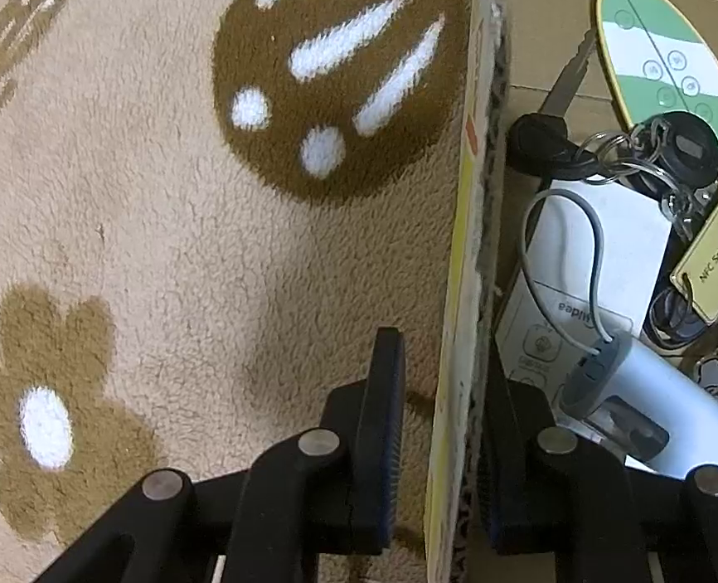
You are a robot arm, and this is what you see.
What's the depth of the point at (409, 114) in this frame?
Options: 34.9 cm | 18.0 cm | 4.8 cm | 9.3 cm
18.0 cm
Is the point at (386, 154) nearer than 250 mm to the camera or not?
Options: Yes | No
Yes
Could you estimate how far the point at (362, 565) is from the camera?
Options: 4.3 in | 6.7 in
6.7 in
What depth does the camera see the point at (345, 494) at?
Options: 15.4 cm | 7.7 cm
7.7 cm
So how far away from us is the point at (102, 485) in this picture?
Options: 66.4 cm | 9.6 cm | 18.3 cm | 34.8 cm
18.3 cm
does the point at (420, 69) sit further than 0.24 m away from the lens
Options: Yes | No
No
